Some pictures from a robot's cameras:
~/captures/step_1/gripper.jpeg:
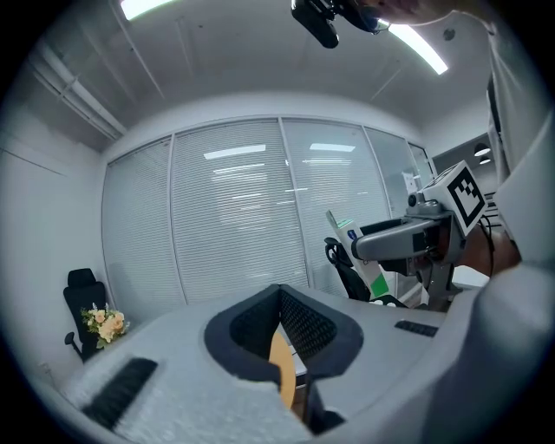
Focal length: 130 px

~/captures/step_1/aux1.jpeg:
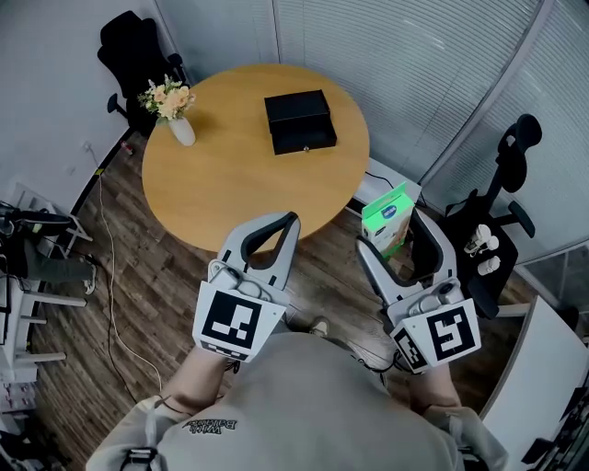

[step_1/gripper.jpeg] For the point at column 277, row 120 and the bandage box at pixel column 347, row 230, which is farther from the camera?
point at column 277, row 120

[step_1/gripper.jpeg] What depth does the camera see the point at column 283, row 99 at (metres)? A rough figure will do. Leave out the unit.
1.21

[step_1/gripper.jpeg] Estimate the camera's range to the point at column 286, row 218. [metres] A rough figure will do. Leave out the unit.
1.09

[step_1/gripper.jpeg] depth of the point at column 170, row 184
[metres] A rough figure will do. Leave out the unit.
0.97

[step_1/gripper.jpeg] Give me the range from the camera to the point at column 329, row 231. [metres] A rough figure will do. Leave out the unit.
1.13

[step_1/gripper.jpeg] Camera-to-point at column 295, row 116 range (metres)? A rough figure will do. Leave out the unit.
1.18

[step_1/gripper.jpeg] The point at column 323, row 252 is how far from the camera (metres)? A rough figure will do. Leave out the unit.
1.10

